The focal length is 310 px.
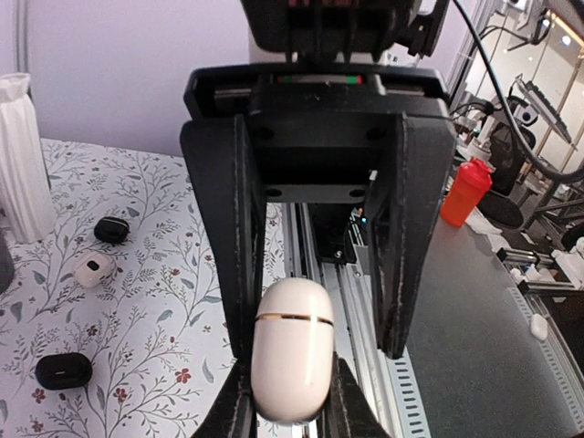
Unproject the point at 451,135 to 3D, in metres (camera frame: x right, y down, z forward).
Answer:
(0.055, -0.027, 0.093)

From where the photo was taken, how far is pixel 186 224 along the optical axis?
0.488m

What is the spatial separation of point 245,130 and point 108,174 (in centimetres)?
56.0

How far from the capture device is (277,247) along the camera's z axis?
49.9 cm

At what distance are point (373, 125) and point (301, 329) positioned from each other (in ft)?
0.233

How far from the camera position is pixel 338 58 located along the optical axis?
0.369ft

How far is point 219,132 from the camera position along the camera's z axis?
98 mm

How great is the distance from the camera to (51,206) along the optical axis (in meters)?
0.382

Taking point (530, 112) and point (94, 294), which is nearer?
point (94, 294)

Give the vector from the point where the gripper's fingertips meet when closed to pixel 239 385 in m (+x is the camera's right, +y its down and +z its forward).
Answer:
(-0.014, -0.005, -0.018)

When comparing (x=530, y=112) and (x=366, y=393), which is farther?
(x=530, y=112)

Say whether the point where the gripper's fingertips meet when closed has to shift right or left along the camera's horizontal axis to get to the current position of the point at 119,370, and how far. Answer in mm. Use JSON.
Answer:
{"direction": "left", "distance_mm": 185}

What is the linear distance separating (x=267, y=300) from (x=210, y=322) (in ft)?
1.024

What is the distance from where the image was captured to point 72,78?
56.4 centimetres

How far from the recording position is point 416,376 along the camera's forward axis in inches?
13.99

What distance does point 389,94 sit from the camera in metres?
0.101

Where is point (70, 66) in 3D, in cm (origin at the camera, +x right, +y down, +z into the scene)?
(-50.8, -34.6, 54.5)

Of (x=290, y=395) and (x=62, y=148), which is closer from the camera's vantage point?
(x=290, y=395)

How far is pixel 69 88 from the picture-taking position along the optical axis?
22.75 inches

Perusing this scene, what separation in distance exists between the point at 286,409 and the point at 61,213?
20.68 inches

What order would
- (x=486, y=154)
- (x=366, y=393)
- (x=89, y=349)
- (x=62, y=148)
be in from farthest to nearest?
(x=486, y=154) → (x=62, y=148) → (x=366, y=393) → (x=89, y=349)

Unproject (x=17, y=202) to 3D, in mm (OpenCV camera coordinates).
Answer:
(-372, -17, 315)

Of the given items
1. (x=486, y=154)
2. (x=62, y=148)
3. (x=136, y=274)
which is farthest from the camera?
(x=486, y=154)

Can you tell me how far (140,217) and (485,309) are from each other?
2.096 ft

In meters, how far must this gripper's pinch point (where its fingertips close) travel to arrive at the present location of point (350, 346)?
0.317

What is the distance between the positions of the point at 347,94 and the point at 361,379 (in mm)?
348

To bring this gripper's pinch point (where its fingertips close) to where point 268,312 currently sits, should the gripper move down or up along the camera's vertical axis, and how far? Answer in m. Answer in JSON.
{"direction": "up", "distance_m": 0.026}
